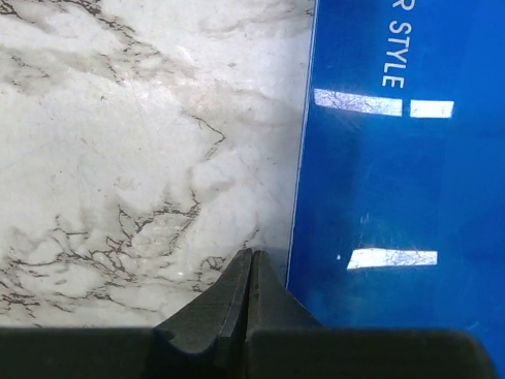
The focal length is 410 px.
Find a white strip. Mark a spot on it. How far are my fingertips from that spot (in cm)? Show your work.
Where the fingertips would meet: pixel (253, 260), depth: about 14.9 cm
White strip: pixel (326, 98), depth: about 14.0 cm
Ahead = object depth - fingertip depth = 14.0 - 14.9 = -0.9 cm
Right of the fingertips: about 2.6 cm
Down from the fingertips: about -5.7 cm
Distance = sqrt(ahead^2 + right^2 + down^2) = sqrt((-0.9)^2 + 2.6^2 + (-5.7)^2) = 6.3 cm
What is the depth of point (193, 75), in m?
0.141
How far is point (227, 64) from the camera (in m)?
0.140
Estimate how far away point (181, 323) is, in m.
0.081
